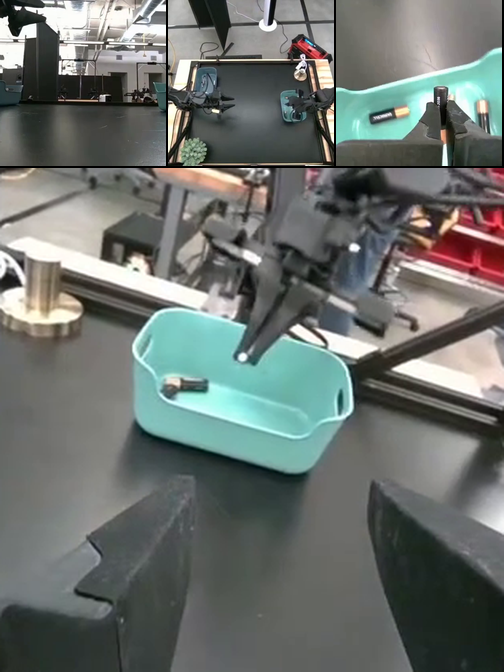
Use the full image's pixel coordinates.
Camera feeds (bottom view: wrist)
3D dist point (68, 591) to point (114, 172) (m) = 5.225
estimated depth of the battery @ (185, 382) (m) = 0.614
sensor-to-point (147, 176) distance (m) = 4.545
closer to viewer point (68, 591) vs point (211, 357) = point (68, 591)
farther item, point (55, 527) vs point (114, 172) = point (114, 172)
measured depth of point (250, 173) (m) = 2.252
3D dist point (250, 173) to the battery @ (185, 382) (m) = 1.941
